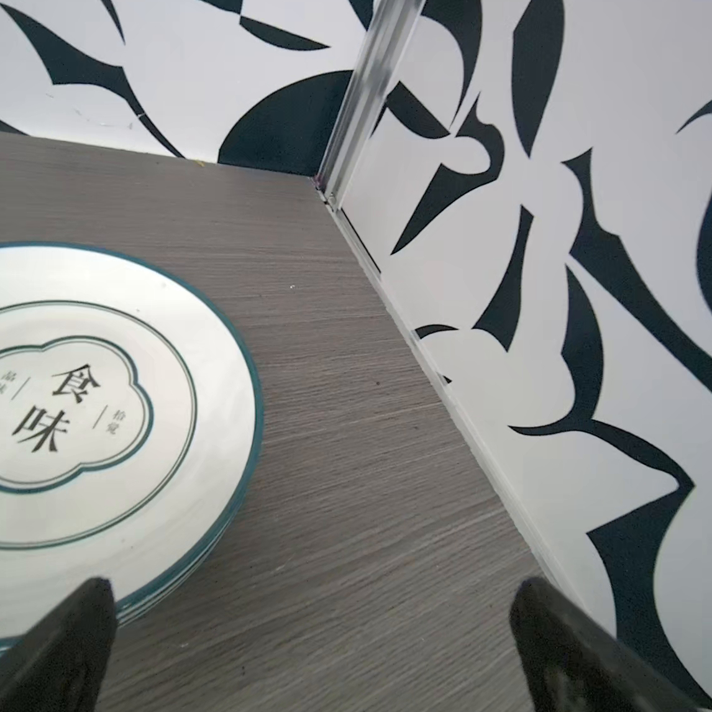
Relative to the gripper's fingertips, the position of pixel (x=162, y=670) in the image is lower.
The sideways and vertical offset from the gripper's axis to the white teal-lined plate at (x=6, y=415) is 151 millimetres left and 23 millimetres down.
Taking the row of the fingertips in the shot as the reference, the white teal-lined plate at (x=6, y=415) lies above it.
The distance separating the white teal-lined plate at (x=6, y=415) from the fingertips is 184 millimetres.
